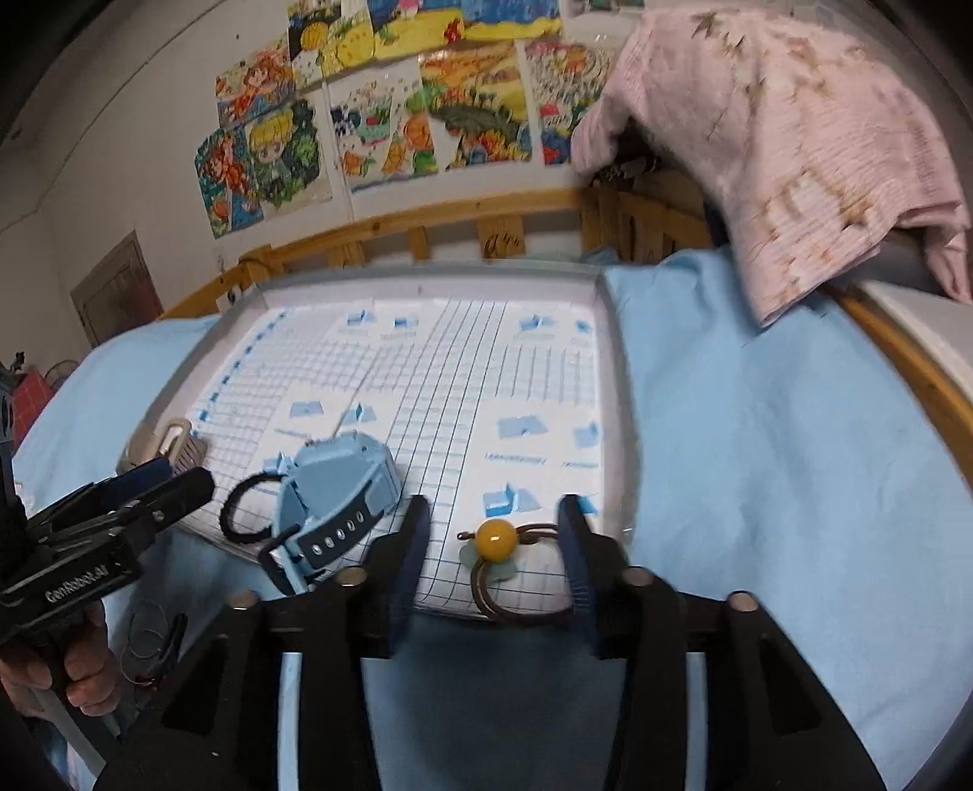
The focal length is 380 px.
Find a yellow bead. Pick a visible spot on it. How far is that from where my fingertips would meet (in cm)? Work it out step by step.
Where the fingertips would meet: pixel (492, 514), depth: about 12.9 cm
Yellow bead: pixel (494, 536), depth: about 14.4 cm
Ahead = object depth - fingertip depth = 14.4 - 12.9 = 1.5 cm
Right of the fingertips: about 0.1 cm
Down from the fingertips: about 1.4 cm
Straight-line distance = sqrt(ahead^2 + right^2 + down^2) = sqrt(1.5^2 + 0.1^2 + 1.4^2) = 2.1 cm
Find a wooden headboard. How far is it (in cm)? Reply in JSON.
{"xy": [643, 229], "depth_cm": 69.9}
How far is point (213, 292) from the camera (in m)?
0.79
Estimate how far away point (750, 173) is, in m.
0.18
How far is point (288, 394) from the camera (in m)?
0.25
